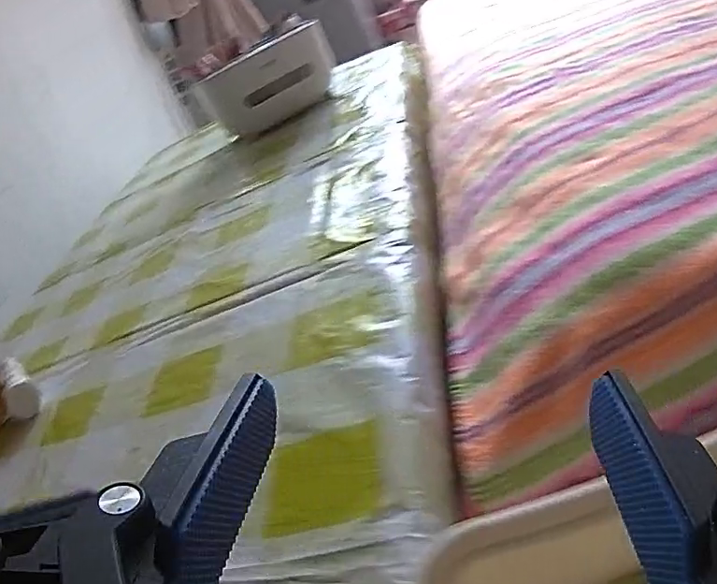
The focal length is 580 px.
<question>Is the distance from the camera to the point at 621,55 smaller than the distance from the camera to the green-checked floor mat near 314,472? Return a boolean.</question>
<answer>false</answer>
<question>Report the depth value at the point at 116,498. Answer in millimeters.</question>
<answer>Its depth is about 78 mm.</answer>
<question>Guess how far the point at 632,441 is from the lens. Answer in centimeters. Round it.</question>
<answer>Around 9 cm.</answer>
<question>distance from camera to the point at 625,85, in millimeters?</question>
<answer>Depth: 409 mm.</answer>
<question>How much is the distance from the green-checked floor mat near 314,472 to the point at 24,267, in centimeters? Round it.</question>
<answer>Around 92 cm.</answer>
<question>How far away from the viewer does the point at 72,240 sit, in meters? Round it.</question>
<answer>1.09 m from the camera.</answer>
